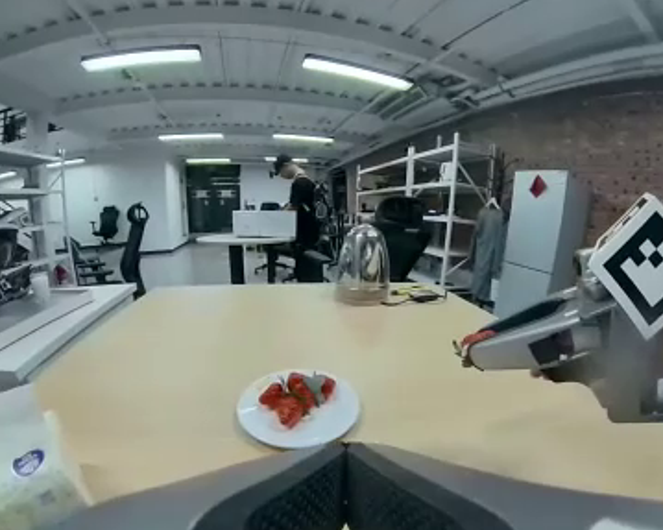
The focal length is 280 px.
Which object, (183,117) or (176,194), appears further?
(176,194)

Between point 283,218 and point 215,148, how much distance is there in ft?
11.906

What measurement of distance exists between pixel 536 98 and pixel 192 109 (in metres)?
4.996

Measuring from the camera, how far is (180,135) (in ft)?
15.937

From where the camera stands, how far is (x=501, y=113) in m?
2.985

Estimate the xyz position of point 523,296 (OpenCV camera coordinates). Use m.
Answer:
(1.715, 0.233, 2.181)

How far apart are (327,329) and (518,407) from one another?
0.385 m

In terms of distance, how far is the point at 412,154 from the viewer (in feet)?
12.520

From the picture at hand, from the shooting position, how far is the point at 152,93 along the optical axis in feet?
11.234

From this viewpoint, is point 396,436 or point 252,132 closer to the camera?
point 396,436

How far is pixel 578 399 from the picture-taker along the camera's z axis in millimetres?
314

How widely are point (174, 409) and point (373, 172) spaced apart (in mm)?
5320

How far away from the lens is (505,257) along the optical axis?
2392 mm

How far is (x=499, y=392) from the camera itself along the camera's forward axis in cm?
35.0

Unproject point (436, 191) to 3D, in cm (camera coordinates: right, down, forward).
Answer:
(146.2, -106.7, 379.1)

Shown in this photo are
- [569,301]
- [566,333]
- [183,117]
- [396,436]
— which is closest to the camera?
[566,333]

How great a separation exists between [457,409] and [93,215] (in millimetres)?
7250

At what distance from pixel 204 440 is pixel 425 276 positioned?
159.36 inches

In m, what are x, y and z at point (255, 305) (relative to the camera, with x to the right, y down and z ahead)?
(-0.199, 0.104, 0.713)

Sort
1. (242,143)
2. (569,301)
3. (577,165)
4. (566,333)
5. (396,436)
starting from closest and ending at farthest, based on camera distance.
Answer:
(566,333) < (569,301) < (396,436) < (577,165) < (242,143)

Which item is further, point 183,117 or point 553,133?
point 183,117

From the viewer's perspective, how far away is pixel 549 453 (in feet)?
0.735

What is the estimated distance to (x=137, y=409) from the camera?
293 mm
